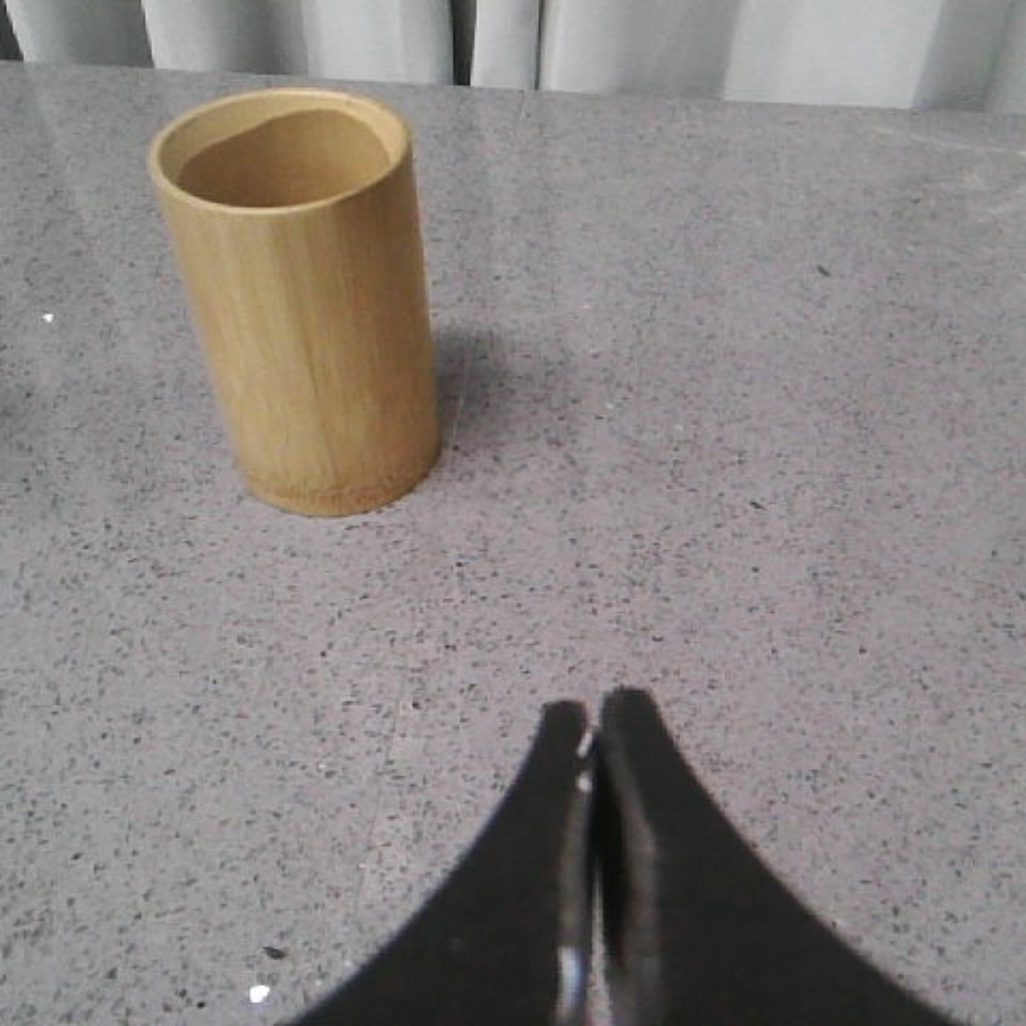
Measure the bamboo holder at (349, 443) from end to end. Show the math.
Physical span ~ 14.8 cm
Endpoints: (272, 89), (321, 514)
Apparent span = sqrt((321 - 272)**2 + (514 - 89)**2) = 428 px
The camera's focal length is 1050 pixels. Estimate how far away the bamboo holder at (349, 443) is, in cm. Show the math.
Depth = focal length * physical span / apparent span = 1050 * 14.8 / 428 = 36.3 cm
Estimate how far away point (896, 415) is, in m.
0.448
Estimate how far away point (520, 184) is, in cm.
57.4
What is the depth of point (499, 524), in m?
0.395
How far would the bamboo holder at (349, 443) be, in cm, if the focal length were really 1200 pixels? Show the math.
Depth = focal length * physical span / apparent span = 1200 * 14.8 / 428 = 41.5 cm
